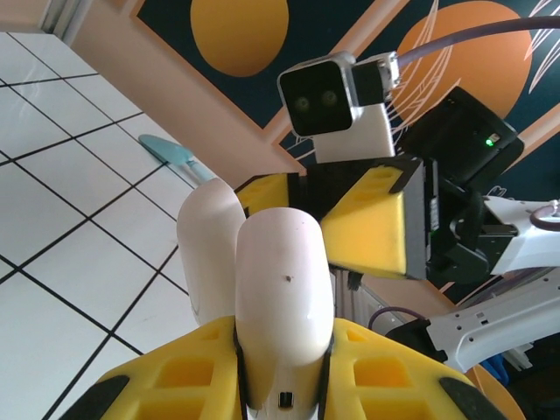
- From the camera's point of view, is point (149,219) or point (339,192) farther away?
(1) point (149,219)
(2) point (339,192)
- (1)
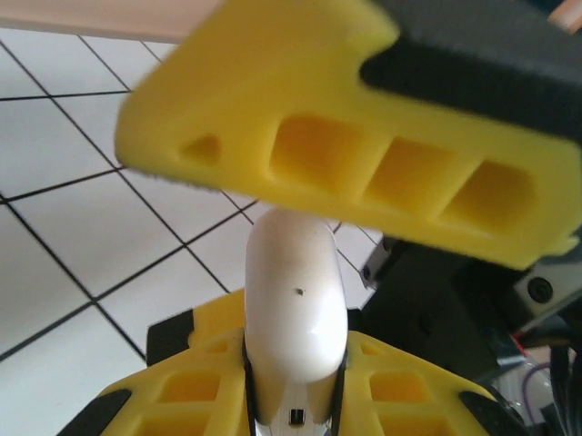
- From the camera's point of view, is point (201,210) or point (302,303) farther away?
(1) point (201,210)
(2) point (302,303)
- (1)
